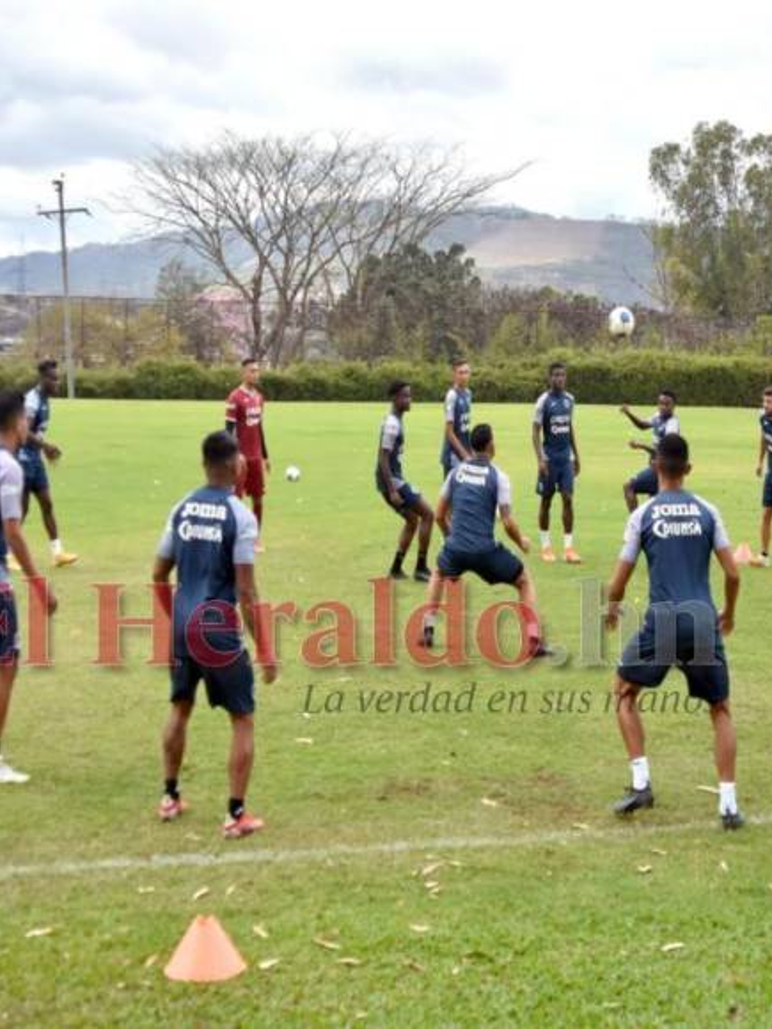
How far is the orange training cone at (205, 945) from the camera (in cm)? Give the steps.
Edges: (165, 965), (248, 965)
Physical size ≈ 33.1 cm
Size in the image = 248 - 165 = 83 px
Focal length ≈ 1340 px
Distance from the camera = focal length · physical size / size in the image = 1340 · 33.1 / 83 = 534.4 cm
